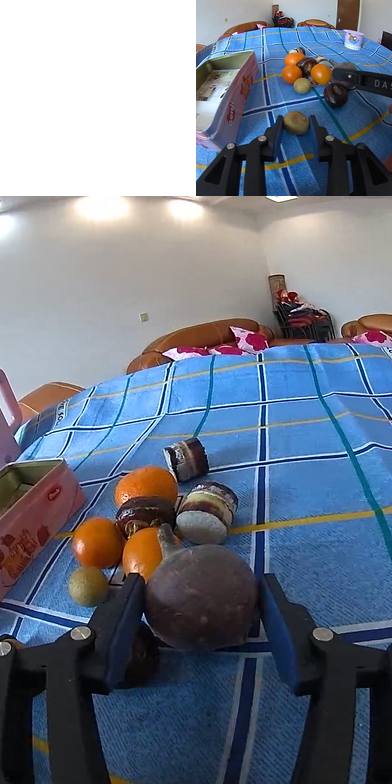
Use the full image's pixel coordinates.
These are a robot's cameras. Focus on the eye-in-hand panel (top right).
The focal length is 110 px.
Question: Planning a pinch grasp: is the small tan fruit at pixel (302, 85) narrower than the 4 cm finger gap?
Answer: yes

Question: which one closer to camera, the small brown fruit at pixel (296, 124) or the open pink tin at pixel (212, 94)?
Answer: small brown fruit

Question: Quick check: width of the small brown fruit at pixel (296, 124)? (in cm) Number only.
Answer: 2.7

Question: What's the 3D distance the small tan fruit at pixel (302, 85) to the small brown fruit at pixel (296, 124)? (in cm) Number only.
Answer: 7.1

